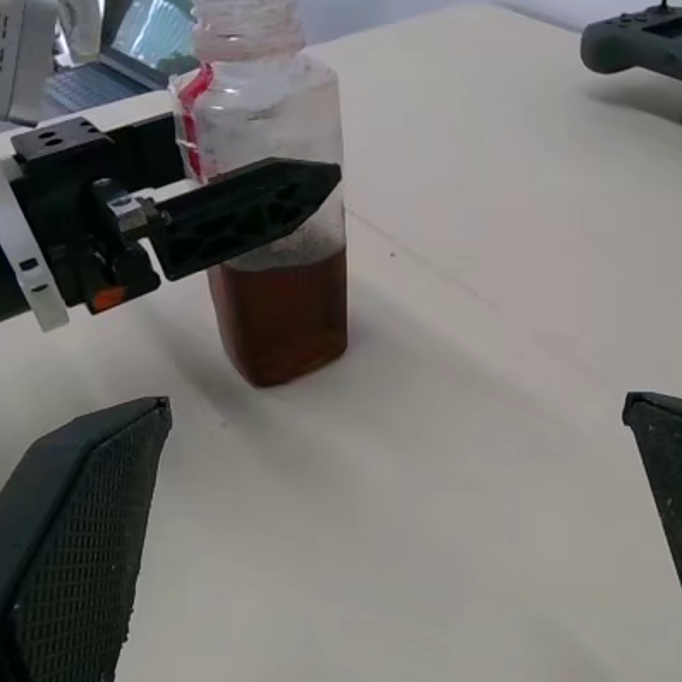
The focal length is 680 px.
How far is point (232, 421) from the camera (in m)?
0.296
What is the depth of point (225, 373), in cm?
32.0
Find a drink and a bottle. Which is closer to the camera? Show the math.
Drink: pixel (280, 315), depth: about 29.5 cm
Bottle: pixel (258, 100), depth: about 24.3 cm
Comparison: 24.3 < 29.5
Closer to the camera: bottle
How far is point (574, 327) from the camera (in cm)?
33.5
